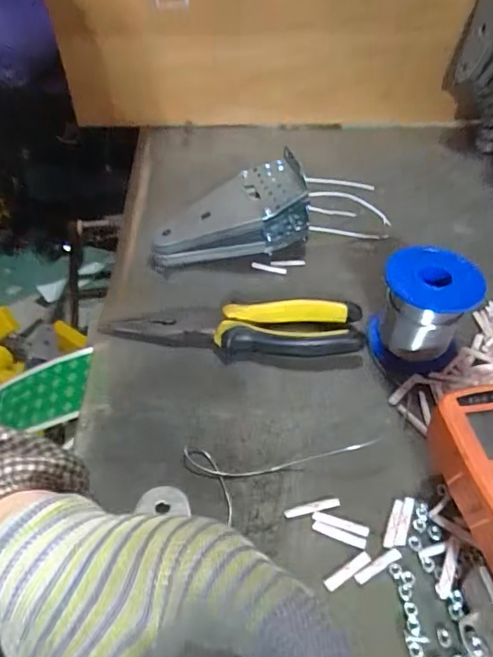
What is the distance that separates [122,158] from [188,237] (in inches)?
25.20

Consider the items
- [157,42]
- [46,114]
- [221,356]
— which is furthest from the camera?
[46,114]

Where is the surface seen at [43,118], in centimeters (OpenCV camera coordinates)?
(-43.0, -44.6, 106.1)

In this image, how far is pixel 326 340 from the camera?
34.5cm

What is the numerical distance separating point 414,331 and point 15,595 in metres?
0.267

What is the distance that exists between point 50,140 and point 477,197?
3.171 ft

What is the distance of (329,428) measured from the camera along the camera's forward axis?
31.7 centimetres

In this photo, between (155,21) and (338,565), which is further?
(155,21)

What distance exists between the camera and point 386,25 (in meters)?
0.521

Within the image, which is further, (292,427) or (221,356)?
(221,356)

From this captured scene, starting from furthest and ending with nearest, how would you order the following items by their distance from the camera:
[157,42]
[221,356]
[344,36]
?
[157,42] → [344,36] → [221,356]

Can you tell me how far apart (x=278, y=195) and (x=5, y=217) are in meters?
1.867

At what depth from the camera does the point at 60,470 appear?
22.2 cm

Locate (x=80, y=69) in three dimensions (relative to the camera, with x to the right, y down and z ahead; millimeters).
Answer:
(-231, -360, 697)

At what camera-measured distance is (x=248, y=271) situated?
0.427 metres

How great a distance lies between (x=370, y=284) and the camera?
422 mm

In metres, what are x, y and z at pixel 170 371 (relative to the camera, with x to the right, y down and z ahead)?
(-0.053, 0.030, 0.349)

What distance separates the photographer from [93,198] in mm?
1171

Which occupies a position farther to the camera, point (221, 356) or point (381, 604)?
point (221, 356)

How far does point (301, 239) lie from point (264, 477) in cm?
21.8

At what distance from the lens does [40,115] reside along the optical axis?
1.070 m

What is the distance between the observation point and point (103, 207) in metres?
1.179

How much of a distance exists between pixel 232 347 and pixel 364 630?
0.608 ft
